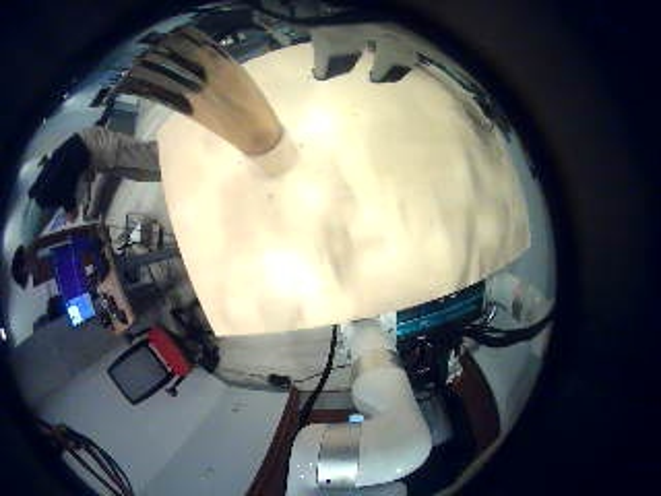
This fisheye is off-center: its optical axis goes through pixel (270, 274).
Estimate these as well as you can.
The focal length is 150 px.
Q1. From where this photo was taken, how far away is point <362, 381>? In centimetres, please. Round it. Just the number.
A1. 19

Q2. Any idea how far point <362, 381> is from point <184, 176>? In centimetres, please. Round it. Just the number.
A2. 58

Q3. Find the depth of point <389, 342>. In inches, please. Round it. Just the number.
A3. 10

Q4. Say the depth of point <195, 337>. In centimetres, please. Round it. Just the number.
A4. 159

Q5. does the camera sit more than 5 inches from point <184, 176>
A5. yes

